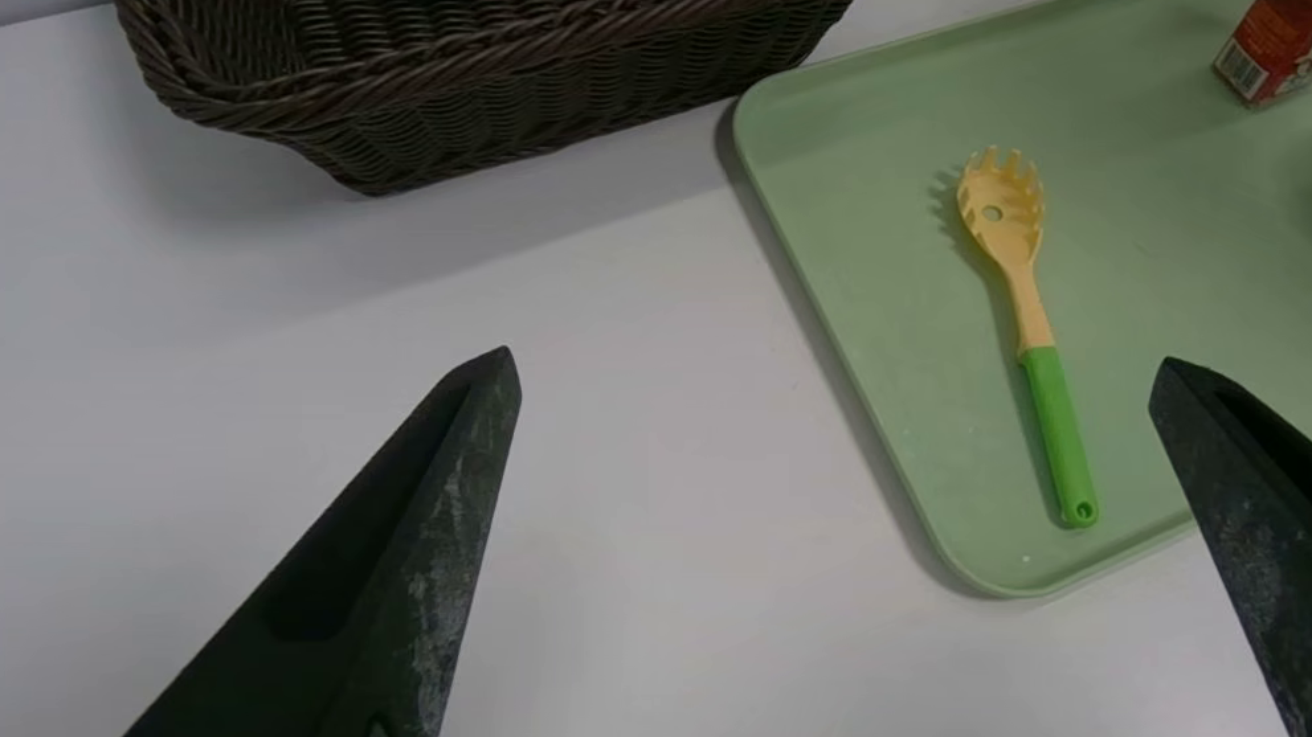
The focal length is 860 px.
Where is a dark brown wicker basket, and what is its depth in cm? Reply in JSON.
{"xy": [417, 81], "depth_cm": 29.0}
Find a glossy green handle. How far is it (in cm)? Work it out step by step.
Location: (1065, 449)
Opposite edges: (1038, 348), (1084, 527)
Apparent size = sqrt((1084 - 1038)**2 + (527 - 348)**2) = 185 px
True size ~ 7.6 cm
Distance from the camera = focal length * true size / apparent size = 860 * 7.6 / 185 = 35.3 cm
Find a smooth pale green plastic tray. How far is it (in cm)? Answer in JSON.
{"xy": [1212, 266], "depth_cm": 39.7}
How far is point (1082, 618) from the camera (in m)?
0.330
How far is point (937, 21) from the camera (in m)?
0.448
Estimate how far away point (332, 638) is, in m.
0.075
